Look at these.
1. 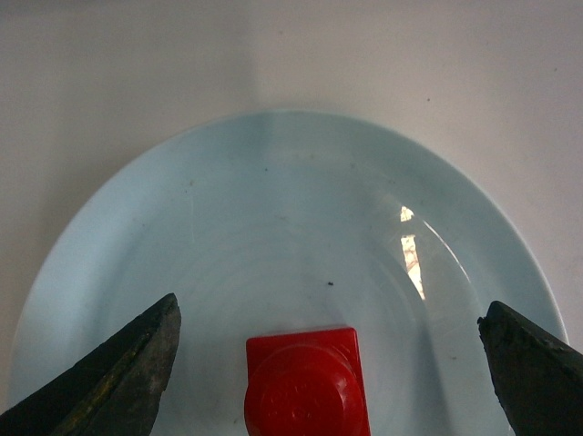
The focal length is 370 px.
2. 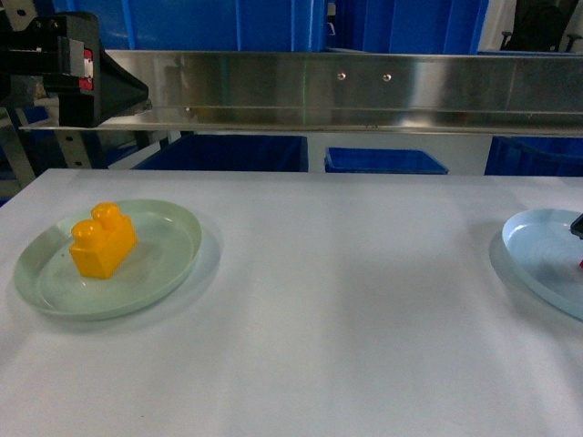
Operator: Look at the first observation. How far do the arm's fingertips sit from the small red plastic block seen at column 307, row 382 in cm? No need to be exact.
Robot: 2 cm
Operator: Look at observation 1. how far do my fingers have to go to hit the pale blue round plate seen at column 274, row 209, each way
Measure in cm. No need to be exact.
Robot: left by 2 cm, up by 0 cm, forward by 5 cm
